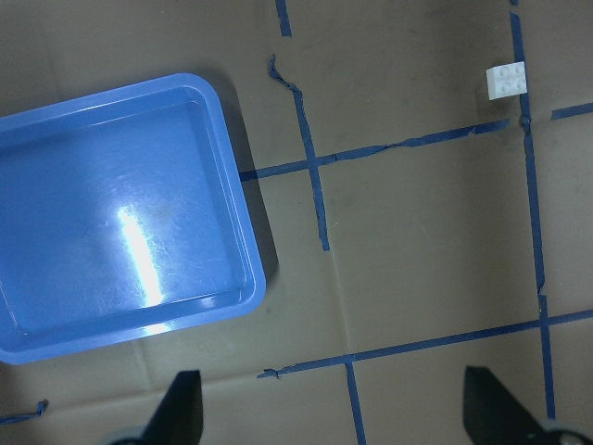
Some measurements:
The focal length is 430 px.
How far is the point at x=567, y=416 beyond the point at x=114, y=38 as seen from the camera? Use cm. 9 cm
Distance of the point at x=518, y=56 from the lens? Use cm. 45 cm
Please determine how far apart the point at x=398, y=171 and the point at x=23, y=176 are. Use cm. 42 cm
how far the point at x=85, y=171 from the point at x=518, y=56
Use cm. 48 cm
please estimate depth for the point at x=85, y=171
Use cm. 48 cm
Depth estimate for the point at x=23, y=176, please. Use cm. 48 cm
Camera distance of the point at x=398, y=171? Use cm. 48 cm
Quick one: depth of the point at x=259, y=233? Use cm. 49 cm
